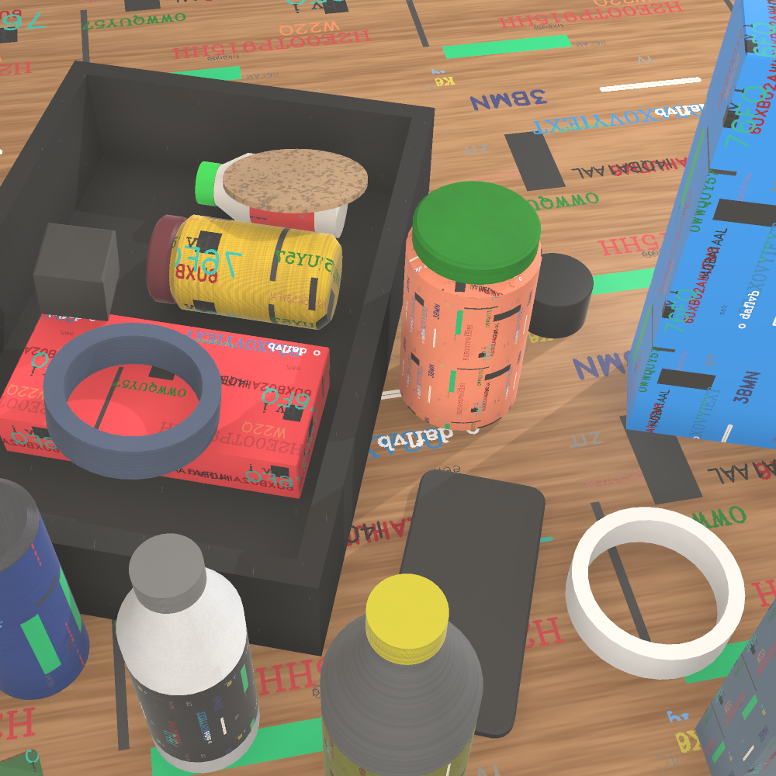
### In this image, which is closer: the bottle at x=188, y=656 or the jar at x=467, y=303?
the bottle

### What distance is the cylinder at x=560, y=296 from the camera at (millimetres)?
729 mm

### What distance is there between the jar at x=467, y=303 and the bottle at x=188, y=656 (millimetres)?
241 mm

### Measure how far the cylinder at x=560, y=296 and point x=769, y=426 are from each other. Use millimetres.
153 mm

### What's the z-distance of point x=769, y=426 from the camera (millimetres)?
680 mm

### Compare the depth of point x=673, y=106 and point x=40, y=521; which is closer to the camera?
point x=40, y=521

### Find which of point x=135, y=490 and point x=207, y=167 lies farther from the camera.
point x=207, y=167

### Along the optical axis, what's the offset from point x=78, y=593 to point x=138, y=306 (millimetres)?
158 mm

